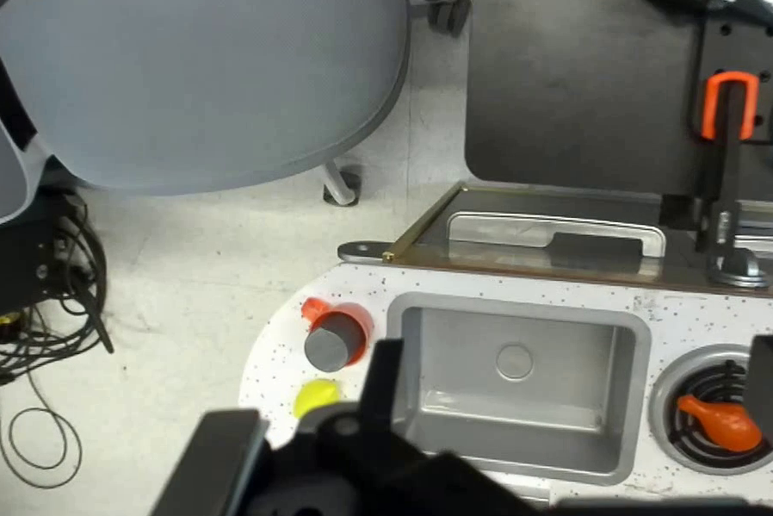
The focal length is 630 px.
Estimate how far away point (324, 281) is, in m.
0.619
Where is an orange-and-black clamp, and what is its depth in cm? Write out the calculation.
Pixel: (732, 86)
Edges: (711, 257), (734, 70)
Apparent span = sqrt((734 - 711)^2 + (257 - 70)^2) = 188 px
Real span ≈ 10.8 cm
Depth = focal length * real span / apparent span = 630 * 10.8 / 188 = 36.2 cm
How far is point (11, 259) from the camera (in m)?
1.115
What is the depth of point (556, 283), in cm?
58.6
